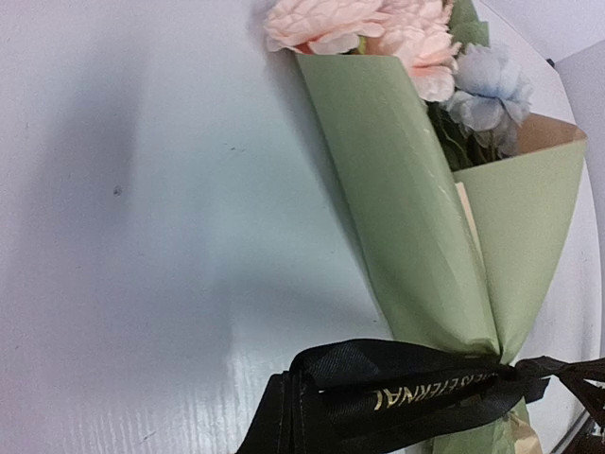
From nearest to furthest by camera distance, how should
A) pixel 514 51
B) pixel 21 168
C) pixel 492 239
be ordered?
1. pixel 21 168
2. pixel 492 239
3. pixel 514 51

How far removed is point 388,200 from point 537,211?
0.299ft

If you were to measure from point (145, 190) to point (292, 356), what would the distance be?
0.369 feet

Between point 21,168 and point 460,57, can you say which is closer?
point 21,168

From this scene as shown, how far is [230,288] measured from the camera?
153mm

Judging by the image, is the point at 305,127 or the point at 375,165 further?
the point at 305,127

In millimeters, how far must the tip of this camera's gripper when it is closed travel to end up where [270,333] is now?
65

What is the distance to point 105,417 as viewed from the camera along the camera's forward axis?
11.5cm

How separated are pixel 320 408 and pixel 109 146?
0.146 metres

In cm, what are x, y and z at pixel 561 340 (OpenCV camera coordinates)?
(35.7, 15.9, 30.7)

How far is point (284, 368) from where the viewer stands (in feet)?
0.513

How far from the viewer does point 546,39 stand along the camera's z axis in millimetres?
470

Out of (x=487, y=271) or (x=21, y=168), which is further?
(x=487, y=271)

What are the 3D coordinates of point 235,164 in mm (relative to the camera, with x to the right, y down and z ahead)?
(-31, -30, 165)

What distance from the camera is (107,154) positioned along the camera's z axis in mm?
138

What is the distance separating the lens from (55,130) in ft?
0.416

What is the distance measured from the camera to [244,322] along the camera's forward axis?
0.153 metres

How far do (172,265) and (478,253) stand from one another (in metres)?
0.154

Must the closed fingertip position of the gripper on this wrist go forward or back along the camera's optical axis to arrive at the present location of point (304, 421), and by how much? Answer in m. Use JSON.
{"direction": "back", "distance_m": 0.028}

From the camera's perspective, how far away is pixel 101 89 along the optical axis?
0.459 ft

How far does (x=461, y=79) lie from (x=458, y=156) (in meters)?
0.050

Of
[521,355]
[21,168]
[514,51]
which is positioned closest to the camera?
[21,168]

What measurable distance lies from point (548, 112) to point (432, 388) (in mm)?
537

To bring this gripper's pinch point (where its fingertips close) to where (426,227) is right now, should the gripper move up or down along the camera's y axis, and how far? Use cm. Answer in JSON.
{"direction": "up", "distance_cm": 4.9}

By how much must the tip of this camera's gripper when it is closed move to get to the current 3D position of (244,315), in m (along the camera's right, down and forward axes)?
(-0.025, -0.005, 0.060)

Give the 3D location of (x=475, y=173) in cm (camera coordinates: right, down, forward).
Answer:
(9.6, -2.5, 15.1)

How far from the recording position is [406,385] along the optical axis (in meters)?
0.109
